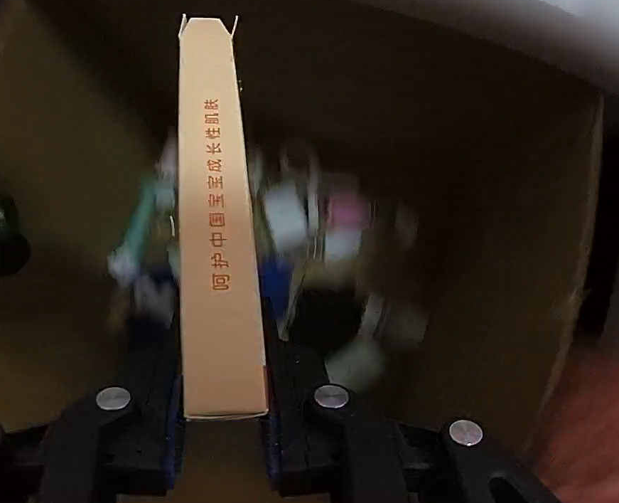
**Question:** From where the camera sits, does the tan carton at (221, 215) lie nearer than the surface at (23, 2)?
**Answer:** yes

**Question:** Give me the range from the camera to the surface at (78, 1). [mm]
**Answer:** 252 millimeters

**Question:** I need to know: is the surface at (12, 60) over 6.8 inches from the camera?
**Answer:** yes

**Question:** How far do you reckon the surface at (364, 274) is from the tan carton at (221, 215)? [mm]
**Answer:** 367 millimeters

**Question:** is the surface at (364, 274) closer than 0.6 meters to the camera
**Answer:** yes

